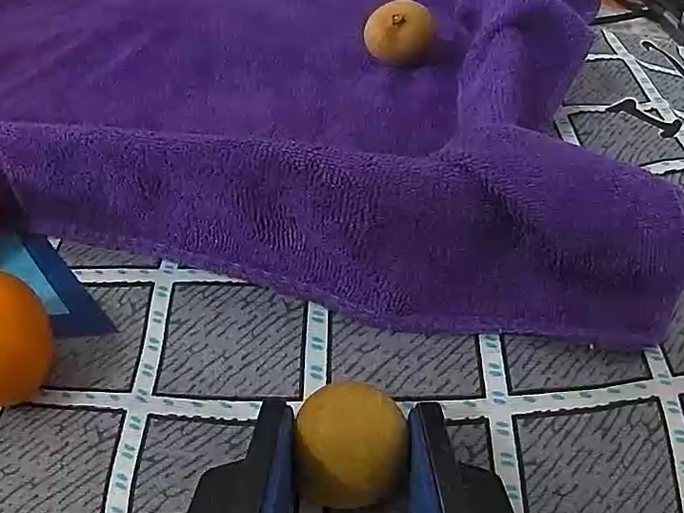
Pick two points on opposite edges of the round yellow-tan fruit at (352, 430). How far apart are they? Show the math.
True size ≈ 2.5 cm
Edge pixels: (352, 381), (352, 508)
Size in pixels = 508 - 381 = 127 px
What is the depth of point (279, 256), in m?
0.15
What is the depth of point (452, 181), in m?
0.13
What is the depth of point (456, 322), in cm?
14.2
